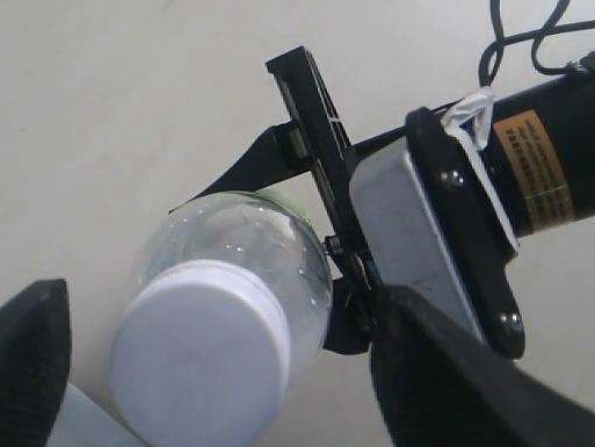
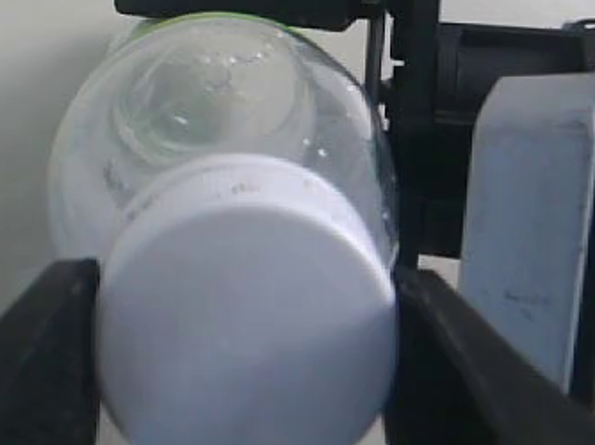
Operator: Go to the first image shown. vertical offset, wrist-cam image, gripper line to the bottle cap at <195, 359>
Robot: 0.3 inches down
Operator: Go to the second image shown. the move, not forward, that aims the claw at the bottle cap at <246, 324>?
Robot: 0.0 inches to the left, then 0.5 inches up
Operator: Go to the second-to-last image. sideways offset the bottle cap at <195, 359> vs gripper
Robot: 0.3 inches to the left
